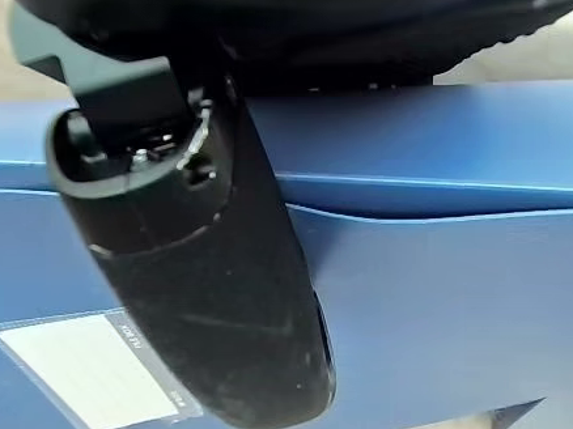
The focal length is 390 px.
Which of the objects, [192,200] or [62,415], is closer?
[192,200]

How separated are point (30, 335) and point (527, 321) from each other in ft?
0.45

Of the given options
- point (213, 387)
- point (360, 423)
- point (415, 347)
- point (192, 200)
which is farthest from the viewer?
point (360, 423)

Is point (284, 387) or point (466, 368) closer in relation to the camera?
point (284, 387)

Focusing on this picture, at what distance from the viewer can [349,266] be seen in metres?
0.09

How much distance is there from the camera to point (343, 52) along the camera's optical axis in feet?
0.21

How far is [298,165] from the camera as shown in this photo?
3.15 inches

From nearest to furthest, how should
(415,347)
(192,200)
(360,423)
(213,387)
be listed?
1. (192,200)
2. (213,387)
3. (415,347)
4. (360,423)

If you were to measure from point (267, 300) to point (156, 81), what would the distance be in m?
0.04

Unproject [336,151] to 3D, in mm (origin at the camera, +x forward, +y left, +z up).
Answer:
(83, -11, 14)

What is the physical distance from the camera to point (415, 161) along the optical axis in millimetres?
81

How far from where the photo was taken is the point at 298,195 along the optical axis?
81mm

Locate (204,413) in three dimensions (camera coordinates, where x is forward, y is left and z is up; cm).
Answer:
(15.7, 3.1, -7.6)

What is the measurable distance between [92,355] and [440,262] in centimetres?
10.2

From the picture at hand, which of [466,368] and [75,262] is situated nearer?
[75,262]

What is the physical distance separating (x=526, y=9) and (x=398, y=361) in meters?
0.10

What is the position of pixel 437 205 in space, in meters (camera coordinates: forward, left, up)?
(0.080, -0.031, 0.002)

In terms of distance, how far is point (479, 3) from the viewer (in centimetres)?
5.1

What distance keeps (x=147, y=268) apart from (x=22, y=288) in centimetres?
5.8

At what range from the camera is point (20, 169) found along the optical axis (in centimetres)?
7.7

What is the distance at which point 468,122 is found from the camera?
0.09m

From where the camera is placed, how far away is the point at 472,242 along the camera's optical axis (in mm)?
85

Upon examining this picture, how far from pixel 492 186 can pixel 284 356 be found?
0.173ft
